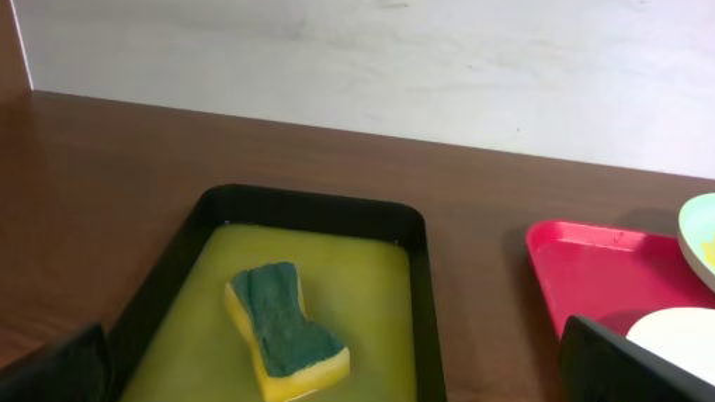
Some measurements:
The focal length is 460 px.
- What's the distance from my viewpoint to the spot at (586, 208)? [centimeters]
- 50.6 centimeters
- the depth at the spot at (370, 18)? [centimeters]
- 56.1 centimeters
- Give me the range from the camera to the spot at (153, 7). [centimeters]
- 58.5 centimeters
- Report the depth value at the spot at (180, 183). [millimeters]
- 470 millimeters
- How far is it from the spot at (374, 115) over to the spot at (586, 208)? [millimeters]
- 286 millimeters
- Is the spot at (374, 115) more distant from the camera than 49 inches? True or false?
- false
